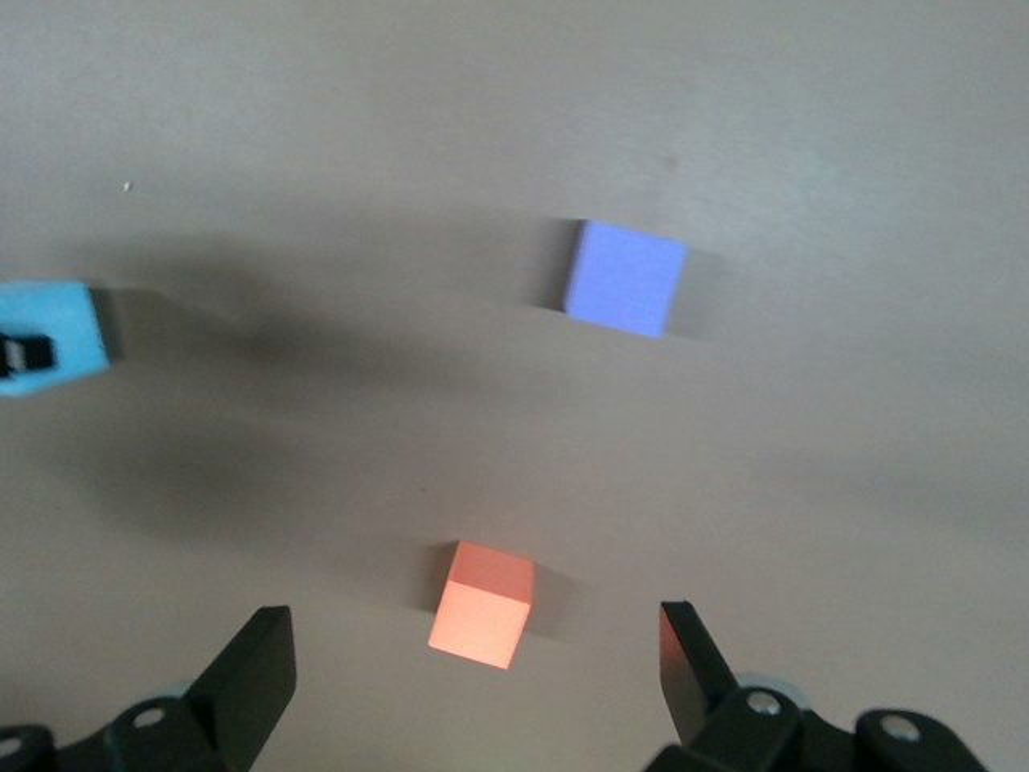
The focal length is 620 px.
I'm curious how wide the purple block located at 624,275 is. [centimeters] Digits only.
6.7
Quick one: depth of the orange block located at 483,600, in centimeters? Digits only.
44.8
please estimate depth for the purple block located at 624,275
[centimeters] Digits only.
37.9
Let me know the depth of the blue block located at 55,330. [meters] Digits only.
0.406
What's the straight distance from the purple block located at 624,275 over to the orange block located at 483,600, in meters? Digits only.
0.249
